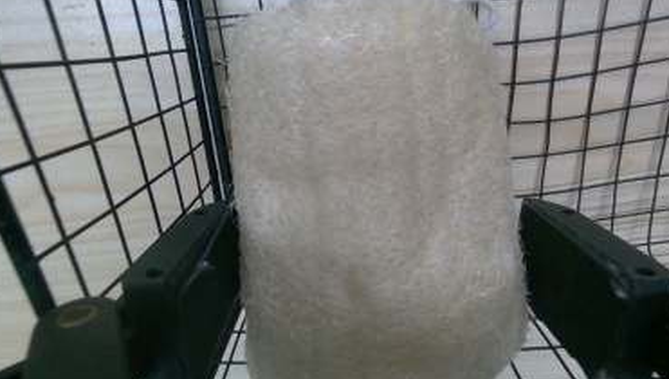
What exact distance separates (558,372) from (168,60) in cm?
19.7

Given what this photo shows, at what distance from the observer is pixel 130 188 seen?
141 mm

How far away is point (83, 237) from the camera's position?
0.488 feet

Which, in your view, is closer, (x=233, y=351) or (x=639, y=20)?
(x=639, y=20)

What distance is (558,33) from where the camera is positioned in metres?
0.120

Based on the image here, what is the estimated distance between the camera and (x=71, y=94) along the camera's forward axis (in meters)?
0.129

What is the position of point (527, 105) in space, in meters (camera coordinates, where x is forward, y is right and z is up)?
(0.128, 0.064, 0.028)

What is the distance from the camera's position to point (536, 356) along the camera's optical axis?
0.535ft

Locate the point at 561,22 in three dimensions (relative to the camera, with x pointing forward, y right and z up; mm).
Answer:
(119, 70, 51)

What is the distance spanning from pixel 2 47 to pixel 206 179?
73 millimetres

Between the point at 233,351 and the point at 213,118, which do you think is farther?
the point at 233,351

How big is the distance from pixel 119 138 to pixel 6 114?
3.8 centimetres

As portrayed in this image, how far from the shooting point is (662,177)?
13.5cm

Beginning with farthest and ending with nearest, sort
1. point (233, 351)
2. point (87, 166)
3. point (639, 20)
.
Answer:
point (233, 351)
point (87, 166)
point (639, 20)

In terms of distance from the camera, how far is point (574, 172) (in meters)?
0.135

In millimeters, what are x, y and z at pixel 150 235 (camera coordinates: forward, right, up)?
(147, -69, -17)

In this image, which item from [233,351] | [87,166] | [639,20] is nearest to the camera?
[639,20]

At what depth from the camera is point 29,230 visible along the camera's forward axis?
0.148m

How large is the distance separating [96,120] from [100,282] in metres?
0.066

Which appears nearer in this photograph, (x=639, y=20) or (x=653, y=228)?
(x=639, y=20)

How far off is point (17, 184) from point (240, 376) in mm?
116

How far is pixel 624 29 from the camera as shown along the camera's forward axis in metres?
0.119
